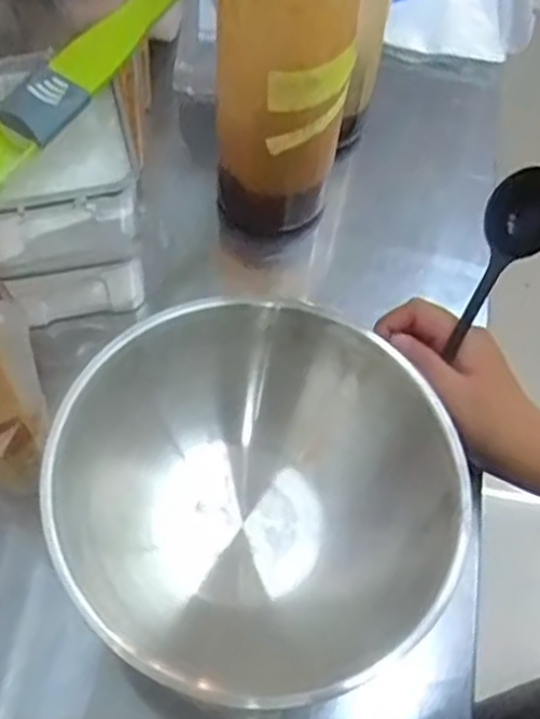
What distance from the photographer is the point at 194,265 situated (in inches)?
31.13

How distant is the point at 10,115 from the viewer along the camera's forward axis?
1.474 ft

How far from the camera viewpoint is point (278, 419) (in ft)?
1.436

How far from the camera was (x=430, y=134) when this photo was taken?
2.148 feet

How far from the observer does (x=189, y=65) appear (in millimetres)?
674

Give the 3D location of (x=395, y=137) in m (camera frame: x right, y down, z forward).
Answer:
(0.097, -0.173, 0.651)

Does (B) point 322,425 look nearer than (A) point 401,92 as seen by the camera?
Yes

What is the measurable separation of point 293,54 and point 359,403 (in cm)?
20.7

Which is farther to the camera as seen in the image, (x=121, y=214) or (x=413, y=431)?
(x=121, y=214)

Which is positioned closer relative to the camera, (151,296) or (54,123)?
(54,123)

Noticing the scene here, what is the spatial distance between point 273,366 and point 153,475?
3.51 inches

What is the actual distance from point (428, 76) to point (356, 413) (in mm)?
327

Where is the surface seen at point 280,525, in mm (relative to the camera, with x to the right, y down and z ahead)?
(5, 95, 433)

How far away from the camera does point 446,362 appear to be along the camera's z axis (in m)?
0.472

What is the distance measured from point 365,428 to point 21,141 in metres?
0.248

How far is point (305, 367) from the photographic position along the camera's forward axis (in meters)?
0.425

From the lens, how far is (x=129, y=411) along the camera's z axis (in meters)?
0.425

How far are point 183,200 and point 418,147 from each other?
8.63 inches

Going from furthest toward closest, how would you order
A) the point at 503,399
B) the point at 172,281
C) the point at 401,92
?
the point at 172,281
the point at 401,92
the point at 503,399

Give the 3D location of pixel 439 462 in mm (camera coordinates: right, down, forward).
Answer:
(89, 56, 420)

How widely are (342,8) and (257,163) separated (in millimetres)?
110

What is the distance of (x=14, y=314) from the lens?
31.7cm

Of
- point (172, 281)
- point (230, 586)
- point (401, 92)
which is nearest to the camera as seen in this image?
point (230, 586)
